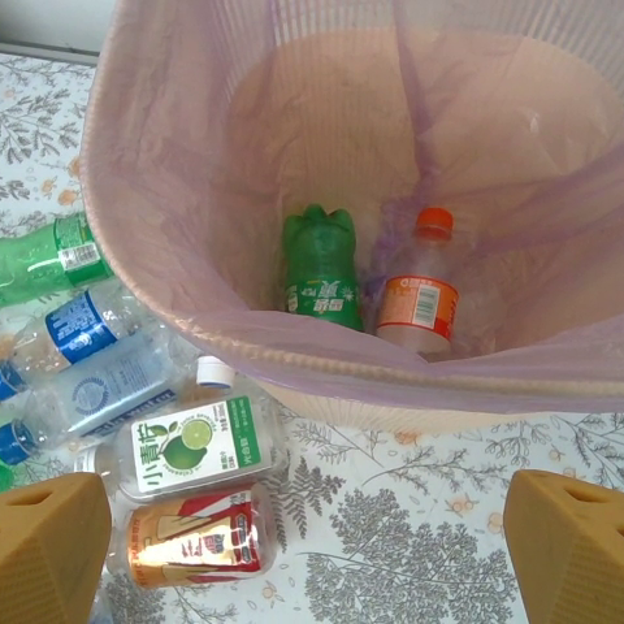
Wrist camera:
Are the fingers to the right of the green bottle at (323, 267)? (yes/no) No
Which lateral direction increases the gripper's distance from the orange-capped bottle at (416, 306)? left
